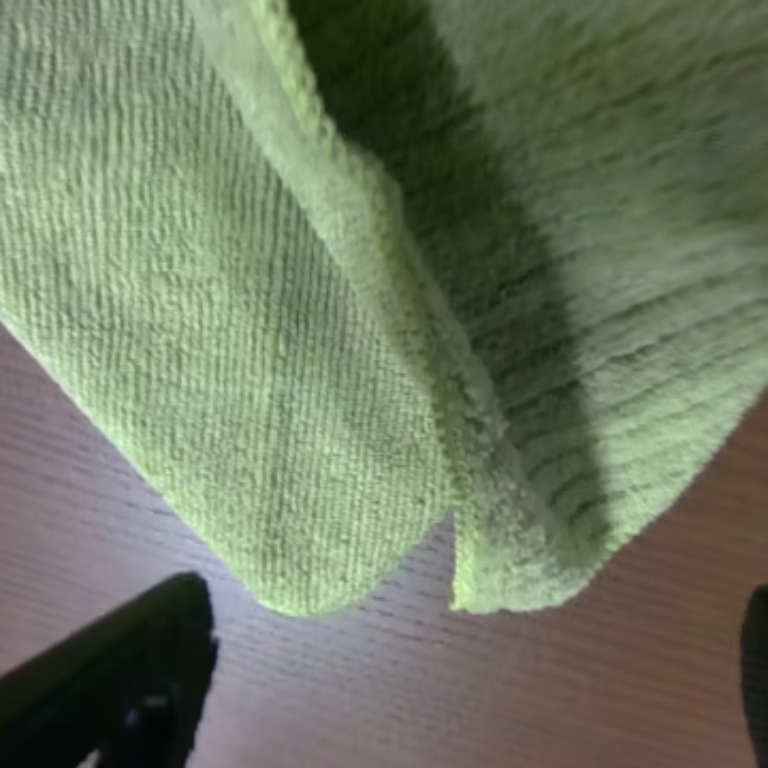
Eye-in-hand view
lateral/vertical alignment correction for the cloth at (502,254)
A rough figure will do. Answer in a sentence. That's 0cm to the right and 4cm up.
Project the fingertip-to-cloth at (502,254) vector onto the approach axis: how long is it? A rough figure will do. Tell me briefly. Close to 5cm.
